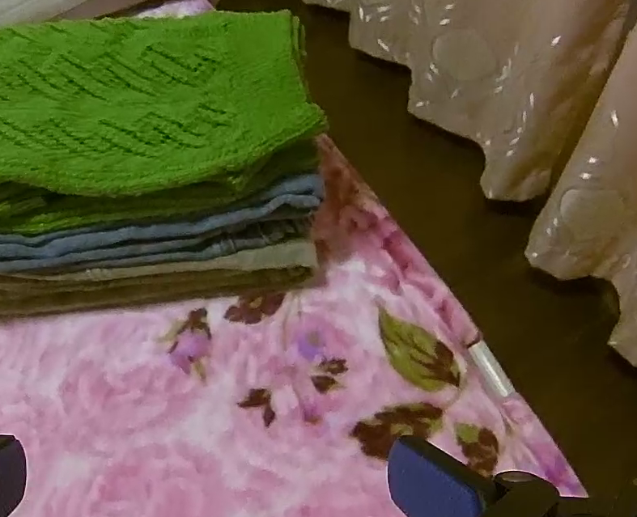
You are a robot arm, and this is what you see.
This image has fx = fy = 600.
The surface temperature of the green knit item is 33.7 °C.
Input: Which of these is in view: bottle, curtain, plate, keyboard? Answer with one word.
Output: Curtain
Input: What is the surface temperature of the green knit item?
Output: 33.7 °C
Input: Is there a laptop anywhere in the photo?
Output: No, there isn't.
Input: How much larger is the depth of the spot at pixel (633, 423) than that of the green sweater near (123, 109)? Report lengths in millimetres.
Output: 543 mm
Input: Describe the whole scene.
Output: A stack of folded fabric items, with a green knit one on top, sits on a pink floral surface. A pale, shiny curtain-like fabric with a wavy edge hangs over a dark brown floor on the right. Dark blue gripper tips show at the bottom of the view.
Input: Nearer to camera: the spot at pixel (351, 129), or the spot at pixel (477, 66)?
Output: The spot at pixel (477, 66)
Input: Camera distance of the spot at pixel (542, 53)? Report lengths in millimetres.
Output: 887 mm
Input: Please identify which of the spot at pixel (472, 77) and the spot at pixel (371, 110) is nearest the camera.
Output: The spot at pixel (472, 77)
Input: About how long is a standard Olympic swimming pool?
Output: A standard Olympic swimming pool is 50 metres long.
